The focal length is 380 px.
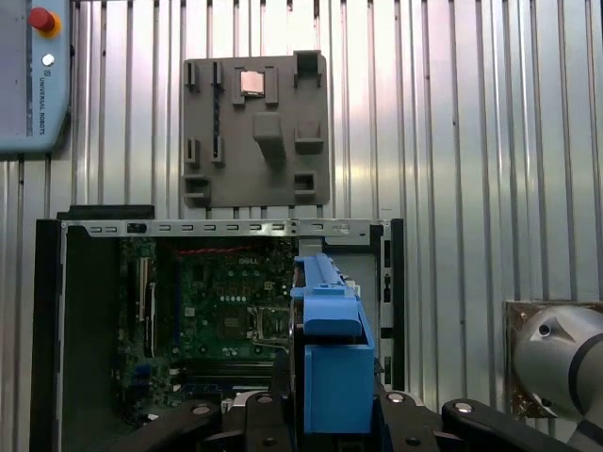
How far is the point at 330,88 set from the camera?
0.55 m

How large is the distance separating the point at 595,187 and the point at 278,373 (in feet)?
1.96

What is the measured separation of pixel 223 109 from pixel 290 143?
0.11 metres

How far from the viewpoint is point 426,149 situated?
0.54 m

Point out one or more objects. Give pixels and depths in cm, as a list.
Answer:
- disk [330,340]: 11.4 cm
- teach pendant [33,76]: 51.5 cm

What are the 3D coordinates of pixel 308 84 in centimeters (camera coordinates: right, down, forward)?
(1.3, -21.0, 53.7)

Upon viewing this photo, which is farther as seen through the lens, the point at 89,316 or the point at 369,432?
the point at 89,316

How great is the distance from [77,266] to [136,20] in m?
0.39

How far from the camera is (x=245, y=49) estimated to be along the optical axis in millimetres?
552

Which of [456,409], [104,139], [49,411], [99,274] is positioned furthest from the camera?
[104,139]

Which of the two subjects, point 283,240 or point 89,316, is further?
point 283,240

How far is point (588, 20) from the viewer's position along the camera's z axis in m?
0.55

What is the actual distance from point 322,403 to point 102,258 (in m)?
0.43

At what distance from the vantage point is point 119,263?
513mm

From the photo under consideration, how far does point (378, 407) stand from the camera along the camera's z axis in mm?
110

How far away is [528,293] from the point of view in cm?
52.6

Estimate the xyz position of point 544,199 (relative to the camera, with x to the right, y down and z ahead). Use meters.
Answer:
(0.353, -0.045, 0.533)

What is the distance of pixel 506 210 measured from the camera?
1.750ft
